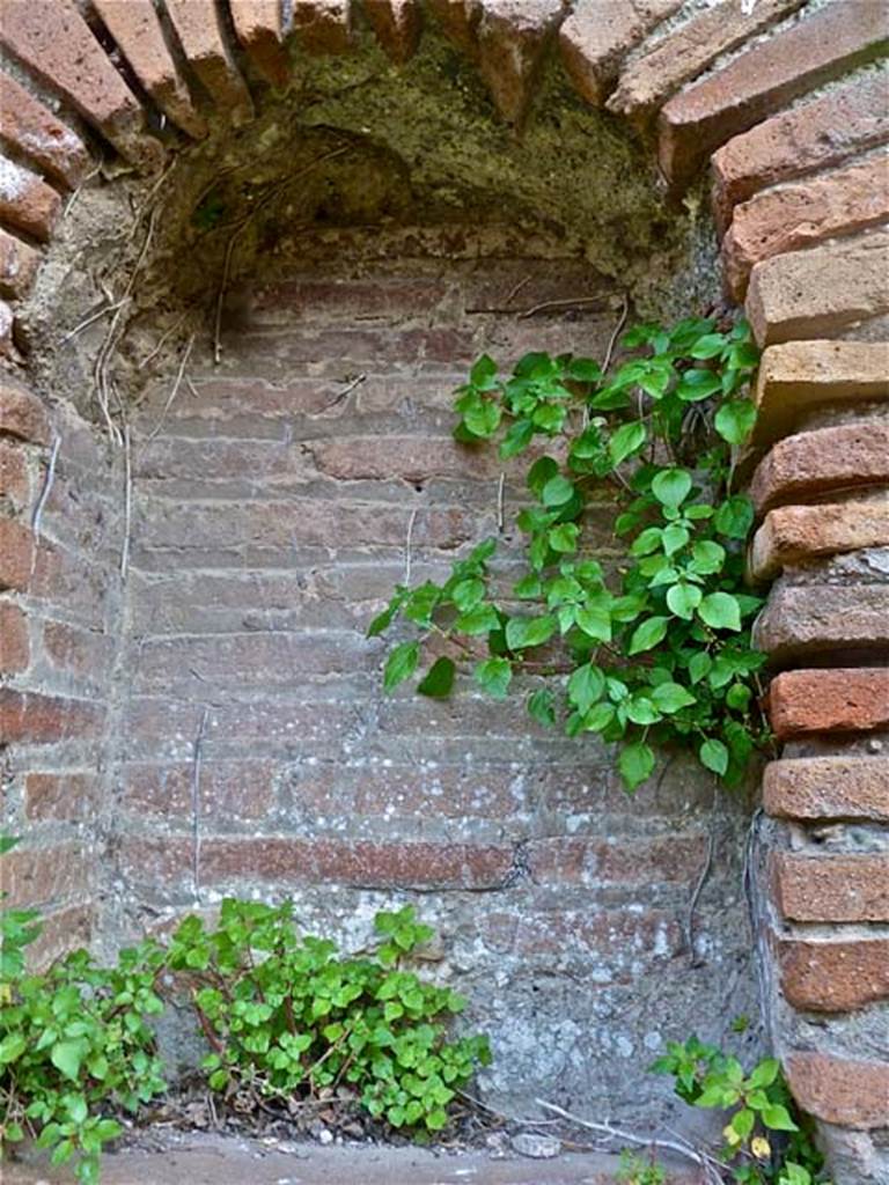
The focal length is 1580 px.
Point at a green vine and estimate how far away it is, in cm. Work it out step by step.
Position in the image: (662, 578)
Opposite edges: (627, 787), (638, 325)
Span in the image = √((638 − 627)² + (787 − 325)²) = 462 px
Actual span ≈ 33.1 cm
Depth = focal length × actual span ÷ span in the image = 1580 × 33.1 ÷ 462 = 113.2 cm
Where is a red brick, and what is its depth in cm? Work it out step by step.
Position in the image: (322, 861)
Opposite edges: (122, 858), (509, 866)
Span in the image = √((509 − 122)² + (866 − 858)²) = 387 px
Actual span ≈ 28.9 cm
Depth = focal length × actual span ÷ span in the image = 1580 × 28.9 ÷ 387 = 118.0 cm
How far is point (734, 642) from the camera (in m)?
1.064
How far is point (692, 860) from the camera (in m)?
1.154
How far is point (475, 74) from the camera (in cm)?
112.4
